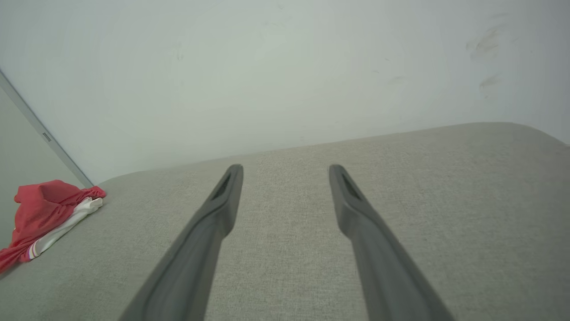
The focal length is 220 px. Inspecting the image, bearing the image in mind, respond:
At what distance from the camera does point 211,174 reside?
18.75 inches

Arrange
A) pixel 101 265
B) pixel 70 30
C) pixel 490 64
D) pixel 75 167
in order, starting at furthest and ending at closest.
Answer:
pixel 75 167 > pixel 70 30 > pixel 490 64 > pixel 101 265

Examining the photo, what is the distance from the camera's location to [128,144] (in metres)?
0.795

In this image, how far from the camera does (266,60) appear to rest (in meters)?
0.561

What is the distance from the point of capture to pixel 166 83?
0.640m

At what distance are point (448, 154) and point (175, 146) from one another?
2.521 feet

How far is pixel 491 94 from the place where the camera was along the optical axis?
513 mm

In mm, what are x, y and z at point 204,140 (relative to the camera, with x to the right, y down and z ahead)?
(-265, -57, 724)

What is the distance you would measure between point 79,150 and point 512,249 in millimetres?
1262

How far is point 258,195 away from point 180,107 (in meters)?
0.469

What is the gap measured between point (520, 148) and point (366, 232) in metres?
0.425

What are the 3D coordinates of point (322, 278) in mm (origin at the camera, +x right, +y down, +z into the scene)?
(41, 128, 225)

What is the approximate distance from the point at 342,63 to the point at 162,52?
488mm

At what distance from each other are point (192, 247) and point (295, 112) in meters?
0.579

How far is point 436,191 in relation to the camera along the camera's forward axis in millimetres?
284

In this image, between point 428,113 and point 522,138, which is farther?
point 428,113

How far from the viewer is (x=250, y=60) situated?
0.567m

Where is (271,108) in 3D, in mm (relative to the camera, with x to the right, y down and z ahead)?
(-34, -141, 625)

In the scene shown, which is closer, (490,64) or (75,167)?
(490,64)

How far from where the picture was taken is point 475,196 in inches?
10.38

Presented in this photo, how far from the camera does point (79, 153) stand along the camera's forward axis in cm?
86.8

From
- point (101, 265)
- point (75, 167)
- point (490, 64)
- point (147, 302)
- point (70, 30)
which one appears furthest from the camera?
point (75, 167)

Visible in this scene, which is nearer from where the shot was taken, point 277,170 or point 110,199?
point 277,170
